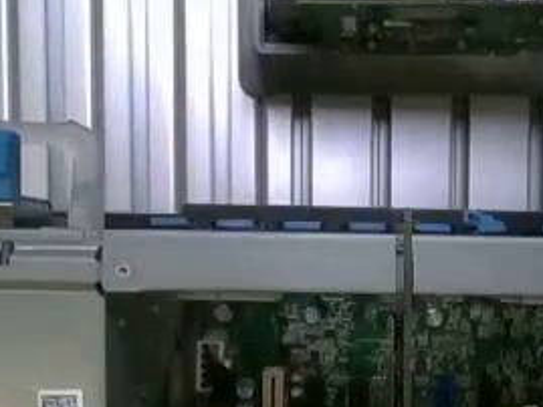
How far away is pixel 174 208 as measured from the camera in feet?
1.302

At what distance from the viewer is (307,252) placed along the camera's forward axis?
22.4 centimetres

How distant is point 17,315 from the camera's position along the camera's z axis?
9.05 inches

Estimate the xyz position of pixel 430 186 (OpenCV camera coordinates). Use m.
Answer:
(0.080, -0.008, 0.395)

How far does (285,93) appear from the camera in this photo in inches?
15.68

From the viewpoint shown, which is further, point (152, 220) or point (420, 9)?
point (152, 220)

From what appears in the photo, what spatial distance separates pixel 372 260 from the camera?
223 mm

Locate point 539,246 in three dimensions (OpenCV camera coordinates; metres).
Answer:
(0.077, 0.012, 0.222)

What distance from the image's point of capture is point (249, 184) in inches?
15.63

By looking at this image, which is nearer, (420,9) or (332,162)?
(420,9)

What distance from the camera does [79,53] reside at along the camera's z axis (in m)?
0.404

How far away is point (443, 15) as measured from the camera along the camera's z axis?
33.1 cm

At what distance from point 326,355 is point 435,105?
0.443ft

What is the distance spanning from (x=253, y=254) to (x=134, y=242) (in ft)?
0.110

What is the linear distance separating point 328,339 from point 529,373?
98 millimetres

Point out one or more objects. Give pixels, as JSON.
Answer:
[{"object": "ram", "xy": [404, 403]}]

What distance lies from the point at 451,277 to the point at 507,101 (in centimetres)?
20.0

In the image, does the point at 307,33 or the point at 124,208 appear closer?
the point at 307,33
